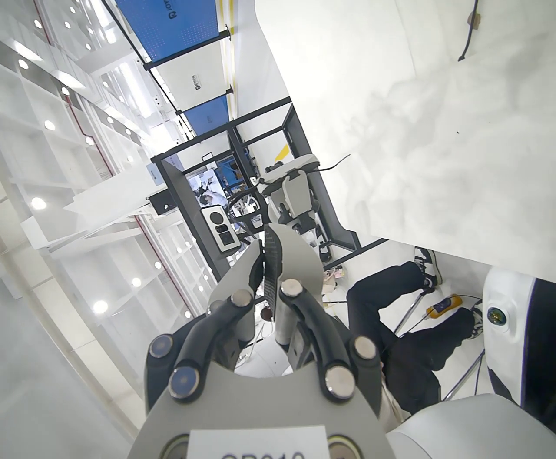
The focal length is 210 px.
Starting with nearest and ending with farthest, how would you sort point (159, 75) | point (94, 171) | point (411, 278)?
1. point (411, 278)
2. point (159, 75)
3. point (94, 171)

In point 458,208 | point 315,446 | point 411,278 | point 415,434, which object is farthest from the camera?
point 411,278

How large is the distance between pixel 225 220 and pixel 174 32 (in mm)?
3183

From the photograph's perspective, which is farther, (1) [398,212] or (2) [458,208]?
(1) [398,212]

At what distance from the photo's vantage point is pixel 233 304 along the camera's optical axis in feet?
0.259

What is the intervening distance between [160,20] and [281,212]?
304.8cm

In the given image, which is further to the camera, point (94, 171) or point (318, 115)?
point (94, 171)

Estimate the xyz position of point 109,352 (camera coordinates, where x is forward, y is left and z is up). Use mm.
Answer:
(2209, 1795, -1349)

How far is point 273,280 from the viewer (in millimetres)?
104

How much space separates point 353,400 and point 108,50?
213.45 inches

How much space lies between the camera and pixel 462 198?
231 millimetres

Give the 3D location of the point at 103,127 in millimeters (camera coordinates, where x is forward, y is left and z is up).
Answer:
(3736, 3210, 1962)

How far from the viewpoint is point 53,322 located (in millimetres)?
1948

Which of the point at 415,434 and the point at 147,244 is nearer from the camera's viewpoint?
the point at 415,434

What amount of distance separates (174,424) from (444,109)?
31.5cm

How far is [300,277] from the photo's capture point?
0.093 metres

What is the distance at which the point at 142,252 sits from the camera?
3952 millimetres

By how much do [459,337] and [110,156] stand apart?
16.275 feet

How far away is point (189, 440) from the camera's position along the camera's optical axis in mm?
46

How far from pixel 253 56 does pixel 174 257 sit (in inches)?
162.07

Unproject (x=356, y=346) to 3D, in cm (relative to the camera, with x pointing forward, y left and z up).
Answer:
(6.5, -2.7, -3.7)

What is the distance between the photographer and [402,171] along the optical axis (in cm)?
30.3

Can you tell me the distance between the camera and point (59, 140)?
2900 mm
